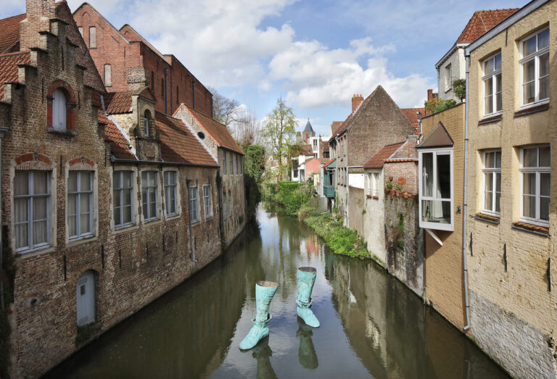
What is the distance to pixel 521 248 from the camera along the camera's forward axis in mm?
6539

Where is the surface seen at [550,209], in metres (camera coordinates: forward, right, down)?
(5.79, 4.31, 0.31)

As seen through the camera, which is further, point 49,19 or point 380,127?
point 380,127

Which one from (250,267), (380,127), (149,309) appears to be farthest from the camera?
(380,127)

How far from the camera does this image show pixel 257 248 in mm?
20953

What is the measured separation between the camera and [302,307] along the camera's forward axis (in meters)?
10.8

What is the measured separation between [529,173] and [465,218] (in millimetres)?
2140

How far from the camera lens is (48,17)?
813cm

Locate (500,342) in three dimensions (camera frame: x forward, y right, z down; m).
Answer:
(7.22, 4.38, 3.02)

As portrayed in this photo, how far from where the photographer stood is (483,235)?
7828mm

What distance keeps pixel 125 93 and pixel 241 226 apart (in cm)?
1522

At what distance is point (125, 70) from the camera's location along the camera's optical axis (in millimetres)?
24422

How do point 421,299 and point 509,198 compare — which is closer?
point 509,198

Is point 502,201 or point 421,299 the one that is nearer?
point 502,201

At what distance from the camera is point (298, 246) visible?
21453mm

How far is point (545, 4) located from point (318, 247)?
54.1 ft

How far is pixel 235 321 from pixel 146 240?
11.9 feet

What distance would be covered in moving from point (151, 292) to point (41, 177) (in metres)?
5.28

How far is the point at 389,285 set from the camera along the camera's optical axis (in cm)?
1344

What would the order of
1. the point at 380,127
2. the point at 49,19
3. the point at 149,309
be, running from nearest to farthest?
the point at 49,19 → the point at 149,309 → the point at 380,127

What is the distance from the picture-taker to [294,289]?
13.8 metres

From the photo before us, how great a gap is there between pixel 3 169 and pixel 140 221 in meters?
4.77

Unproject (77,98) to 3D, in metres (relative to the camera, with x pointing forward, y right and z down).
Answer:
(8.35, -4.58, -2.07)
